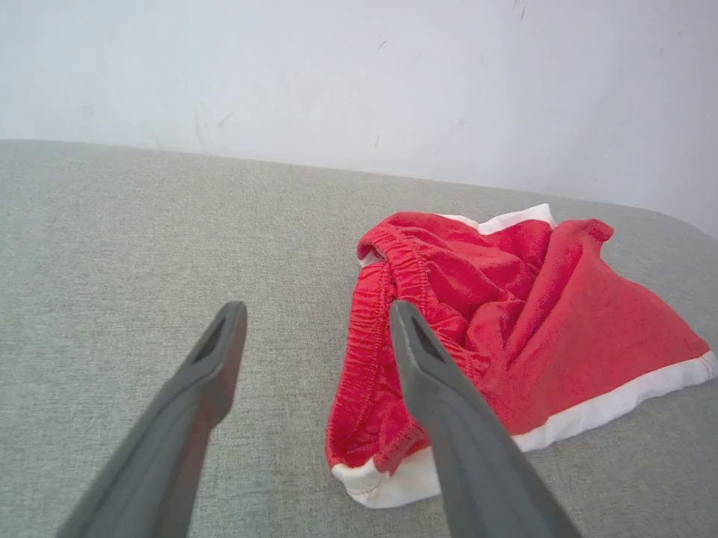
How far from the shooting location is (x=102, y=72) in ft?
1.438

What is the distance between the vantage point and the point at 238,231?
281 mm

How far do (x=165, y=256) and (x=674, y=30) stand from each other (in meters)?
0.769

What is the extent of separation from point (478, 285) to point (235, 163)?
0.947ft

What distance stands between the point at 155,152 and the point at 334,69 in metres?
0.264

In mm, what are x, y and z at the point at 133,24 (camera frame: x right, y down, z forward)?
(-270, -295, 412)

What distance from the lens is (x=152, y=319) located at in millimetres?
203

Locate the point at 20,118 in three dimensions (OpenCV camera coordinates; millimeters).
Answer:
(-456, -204, 451)

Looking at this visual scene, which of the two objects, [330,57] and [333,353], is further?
[330,57]

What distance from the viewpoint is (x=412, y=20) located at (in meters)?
0.476

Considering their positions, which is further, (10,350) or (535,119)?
(535,119)

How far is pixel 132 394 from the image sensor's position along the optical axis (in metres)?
0.172

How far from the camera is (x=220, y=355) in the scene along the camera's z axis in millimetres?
80

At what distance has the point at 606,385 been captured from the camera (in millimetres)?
241

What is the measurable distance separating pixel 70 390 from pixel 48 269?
0.306 ft

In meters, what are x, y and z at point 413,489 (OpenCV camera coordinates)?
(0.024, 0.099, 0.168)

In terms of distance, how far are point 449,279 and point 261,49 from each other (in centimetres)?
41.5

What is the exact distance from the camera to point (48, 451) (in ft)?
0.483

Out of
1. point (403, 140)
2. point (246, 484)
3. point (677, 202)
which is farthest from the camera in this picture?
point (677, 202)

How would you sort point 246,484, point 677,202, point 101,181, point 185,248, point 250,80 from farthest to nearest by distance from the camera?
1. point 677,202
2. point 250,80
3. point 101,181
4. point 185,248
5. point 246,484

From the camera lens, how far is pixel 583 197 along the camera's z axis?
2.471 feet

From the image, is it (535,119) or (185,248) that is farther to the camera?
(535,119)

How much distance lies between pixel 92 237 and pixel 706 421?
1.436ft
